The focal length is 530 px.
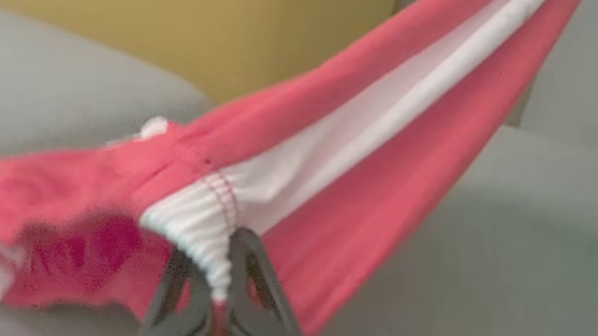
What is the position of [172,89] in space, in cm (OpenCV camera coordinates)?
(-16.0, -9.9, 65.7)

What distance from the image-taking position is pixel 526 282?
0.959 ft

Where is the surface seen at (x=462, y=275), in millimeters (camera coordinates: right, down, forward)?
(84, 56, 284)

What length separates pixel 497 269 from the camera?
0.978 ft

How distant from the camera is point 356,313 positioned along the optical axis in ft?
0.778

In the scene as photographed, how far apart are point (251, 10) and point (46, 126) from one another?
1.089 feet

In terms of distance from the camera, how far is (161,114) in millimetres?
599

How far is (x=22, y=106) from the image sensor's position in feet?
1.634

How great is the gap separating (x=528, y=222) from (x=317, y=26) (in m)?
0.458

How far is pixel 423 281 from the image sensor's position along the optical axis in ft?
0.893

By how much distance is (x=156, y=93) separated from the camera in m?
0.625

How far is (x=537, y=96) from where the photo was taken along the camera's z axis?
1.102 meters

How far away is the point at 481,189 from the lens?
1.306 ft

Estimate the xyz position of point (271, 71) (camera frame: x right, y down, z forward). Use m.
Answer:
(-0.039, -0.132, 0.735)
